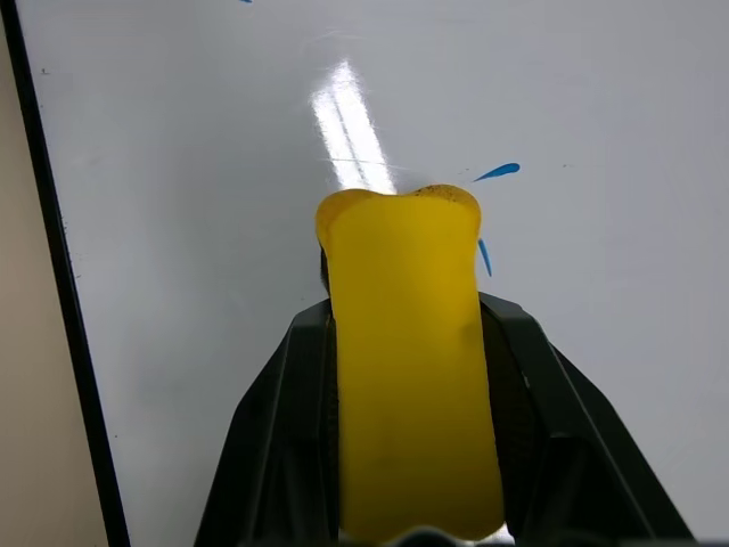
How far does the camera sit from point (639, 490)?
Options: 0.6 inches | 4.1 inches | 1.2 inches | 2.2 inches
2.2 inches
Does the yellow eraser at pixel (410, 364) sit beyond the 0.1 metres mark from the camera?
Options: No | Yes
No
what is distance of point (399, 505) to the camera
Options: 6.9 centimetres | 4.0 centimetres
6.9 centimetres
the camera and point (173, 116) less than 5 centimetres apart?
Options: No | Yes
No
